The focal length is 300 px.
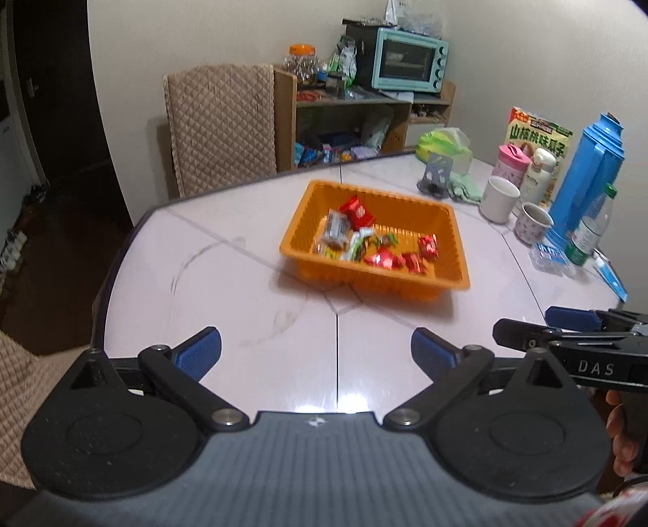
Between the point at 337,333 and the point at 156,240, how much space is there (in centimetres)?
37.0

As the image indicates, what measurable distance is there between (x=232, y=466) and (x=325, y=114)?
64.73 inches

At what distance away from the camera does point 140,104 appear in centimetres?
103.1

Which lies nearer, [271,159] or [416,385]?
[416,385]

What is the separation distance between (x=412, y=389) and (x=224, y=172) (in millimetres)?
1114

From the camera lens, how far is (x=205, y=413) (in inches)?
2.38

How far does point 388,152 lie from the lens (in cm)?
145.0

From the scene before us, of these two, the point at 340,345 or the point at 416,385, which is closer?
the point at 416,385

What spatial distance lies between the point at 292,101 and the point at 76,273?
4.953ft

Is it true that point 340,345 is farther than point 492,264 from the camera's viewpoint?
No

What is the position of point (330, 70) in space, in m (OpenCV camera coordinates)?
(0.066, -0.894, 1.256)

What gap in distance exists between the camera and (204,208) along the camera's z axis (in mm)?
588

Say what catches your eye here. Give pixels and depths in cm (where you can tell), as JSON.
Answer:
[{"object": "pale table", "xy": [242, 283], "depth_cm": 45.3}, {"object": "wrapped snacks", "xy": [364, 239], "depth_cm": 49.9}, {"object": "blue jug", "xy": [587, 174]}, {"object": "orange tray", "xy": [301, 226], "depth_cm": 47.3}]

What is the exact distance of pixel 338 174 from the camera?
0.716 metres

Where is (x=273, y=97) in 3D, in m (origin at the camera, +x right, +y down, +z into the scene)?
(-0.171, -0.641, 1.087)

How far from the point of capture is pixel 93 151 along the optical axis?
2.072m

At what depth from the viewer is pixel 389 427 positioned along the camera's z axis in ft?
0.188

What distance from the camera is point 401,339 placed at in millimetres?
397
